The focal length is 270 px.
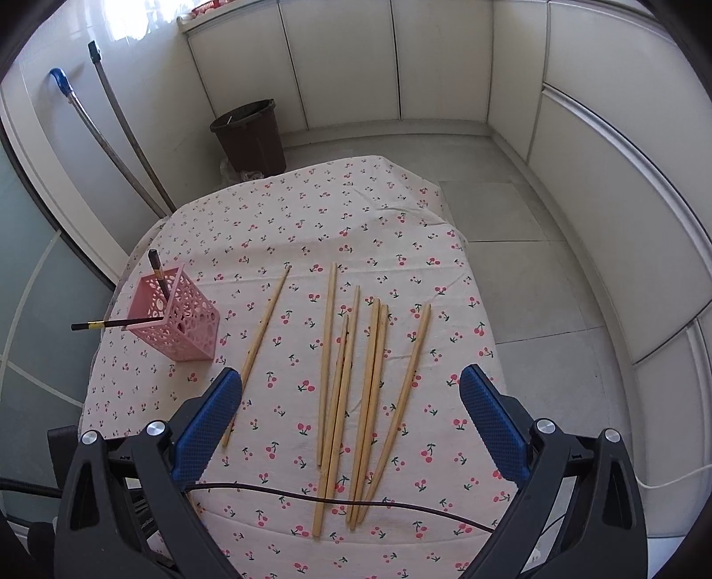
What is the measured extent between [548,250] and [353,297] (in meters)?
0.658

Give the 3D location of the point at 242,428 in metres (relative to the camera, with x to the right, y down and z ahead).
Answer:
(-0.115, 0.141, 0.249)

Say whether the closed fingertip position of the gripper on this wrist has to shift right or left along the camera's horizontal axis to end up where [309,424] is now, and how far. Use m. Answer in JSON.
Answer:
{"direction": "left", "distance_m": 0.042}

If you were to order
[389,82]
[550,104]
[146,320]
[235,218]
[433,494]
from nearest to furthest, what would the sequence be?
[433,494]
[146,320]
[235,218]
[550,104]
[389,82]

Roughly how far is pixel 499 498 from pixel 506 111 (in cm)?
116.0

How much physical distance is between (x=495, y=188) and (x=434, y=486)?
36.17 inches

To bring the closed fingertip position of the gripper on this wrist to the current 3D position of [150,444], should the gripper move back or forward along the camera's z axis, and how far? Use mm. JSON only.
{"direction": "back", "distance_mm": 76}

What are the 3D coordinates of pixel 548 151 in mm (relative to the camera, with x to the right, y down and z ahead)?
(598, -432, 583)

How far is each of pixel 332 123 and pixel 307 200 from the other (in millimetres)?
819

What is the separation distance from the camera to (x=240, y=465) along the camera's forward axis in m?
0.226

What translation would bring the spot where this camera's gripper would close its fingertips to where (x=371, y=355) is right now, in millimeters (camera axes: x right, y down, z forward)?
(20, 25, 146)

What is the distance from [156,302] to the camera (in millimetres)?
283

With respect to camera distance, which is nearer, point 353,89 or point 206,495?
point 206,495

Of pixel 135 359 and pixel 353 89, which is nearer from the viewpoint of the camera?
pixel 135 359

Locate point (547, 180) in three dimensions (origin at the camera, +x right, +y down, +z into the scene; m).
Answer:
(0.615, -0.357, 0.641)

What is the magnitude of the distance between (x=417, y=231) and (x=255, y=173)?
30.20 inches

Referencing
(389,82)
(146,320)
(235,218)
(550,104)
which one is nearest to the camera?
(146,320)

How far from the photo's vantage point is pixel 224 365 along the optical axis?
29.2 centimetres

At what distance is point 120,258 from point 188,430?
59.2 centimetres

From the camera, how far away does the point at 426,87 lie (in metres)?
0.846

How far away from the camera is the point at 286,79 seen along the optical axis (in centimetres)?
82.0

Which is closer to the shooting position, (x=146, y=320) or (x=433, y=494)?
(x=433, y=494)

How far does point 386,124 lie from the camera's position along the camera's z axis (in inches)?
39.86

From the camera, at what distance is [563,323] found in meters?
0.513

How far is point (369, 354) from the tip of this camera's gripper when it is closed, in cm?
15.0

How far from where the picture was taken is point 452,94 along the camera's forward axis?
85.7 cm

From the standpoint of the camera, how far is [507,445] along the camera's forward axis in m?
0.066
